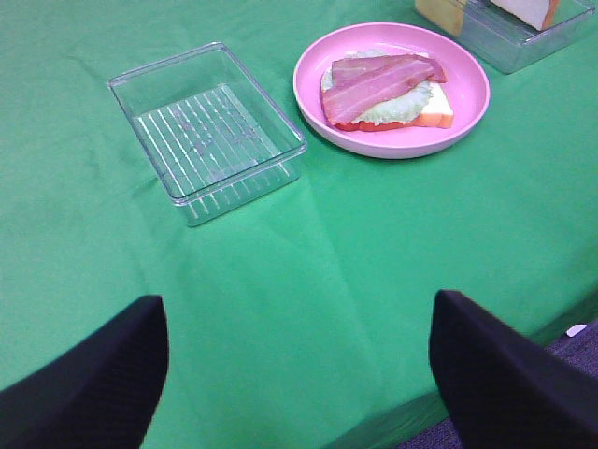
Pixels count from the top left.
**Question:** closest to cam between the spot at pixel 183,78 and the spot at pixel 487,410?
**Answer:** spot at pixel 487,410

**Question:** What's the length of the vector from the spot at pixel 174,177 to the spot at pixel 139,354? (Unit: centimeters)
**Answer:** 37.8

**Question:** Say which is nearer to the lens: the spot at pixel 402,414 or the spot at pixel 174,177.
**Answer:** spot at pixel 402,414

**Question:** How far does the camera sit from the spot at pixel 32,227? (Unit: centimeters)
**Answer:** 43.0

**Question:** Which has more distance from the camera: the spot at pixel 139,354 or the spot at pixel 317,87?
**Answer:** spot at pixel 317,87

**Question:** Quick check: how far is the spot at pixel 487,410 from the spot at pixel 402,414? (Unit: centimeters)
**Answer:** 27.9

